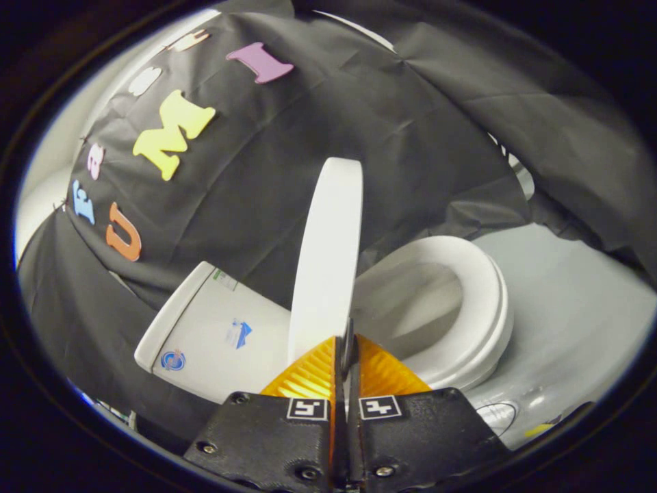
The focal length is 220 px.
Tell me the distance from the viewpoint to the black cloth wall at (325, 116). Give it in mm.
The depth is 720 mm.
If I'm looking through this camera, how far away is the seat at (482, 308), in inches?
About 8.9 in from the camera.
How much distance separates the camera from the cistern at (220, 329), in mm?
Close to 404 mm.
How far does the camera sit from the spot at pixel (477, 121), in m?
Looks like 0.521 m.
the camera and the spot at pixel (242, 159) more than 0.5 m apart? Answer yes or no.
Yes
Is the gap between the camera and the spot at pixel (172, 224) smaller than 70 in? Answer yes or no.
Yes
